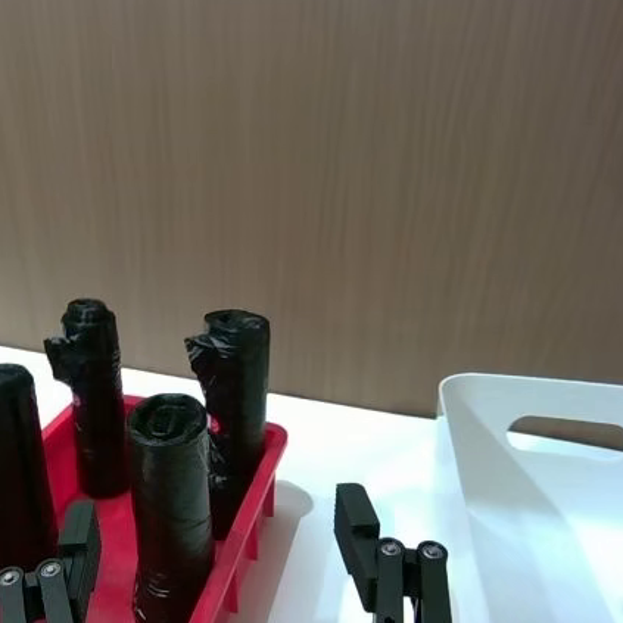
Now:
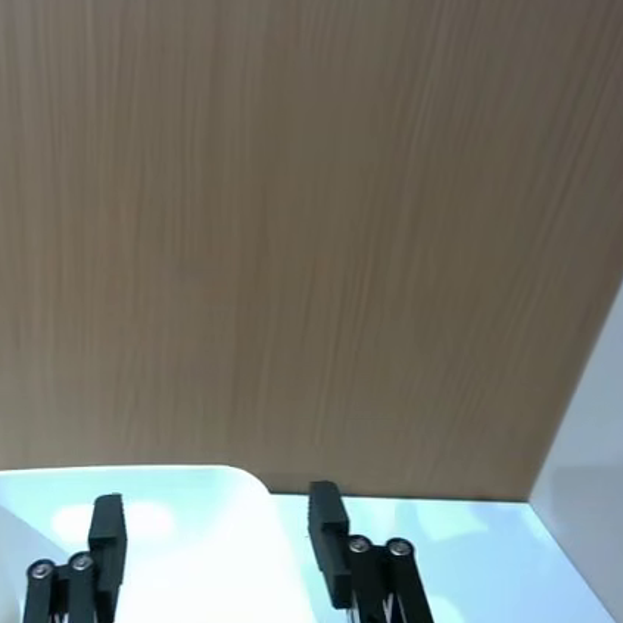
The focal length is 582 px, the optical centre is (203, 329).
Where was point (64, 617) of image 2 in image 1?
on the gripper
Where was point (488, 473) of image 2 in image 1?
out of view
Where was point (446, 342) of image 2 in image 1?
out of view
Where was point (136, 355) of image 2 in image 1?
[564, 304]
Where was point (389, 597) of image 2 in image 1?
on the gripper
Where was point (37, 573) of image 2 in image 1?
on the gripper
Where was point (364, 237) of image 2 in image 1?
out of view
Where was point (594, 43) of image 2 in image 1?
out of view
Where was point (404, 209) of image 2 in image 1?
out of view
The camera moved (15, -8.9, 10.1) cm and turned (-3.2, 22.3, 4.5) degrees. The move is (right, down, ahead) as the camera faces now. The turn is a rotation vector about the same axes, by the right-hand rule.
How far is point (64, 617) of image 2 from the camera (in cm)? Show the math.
Same point in image 1: it moves with the camera, so can't triangulate
Estimated depth ≈ 13.4 cm
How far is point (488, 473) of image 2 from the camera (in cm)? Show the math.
Same point in image 1: out of view, so can't triangulate
Estimated depth ≈ 53.0 cm
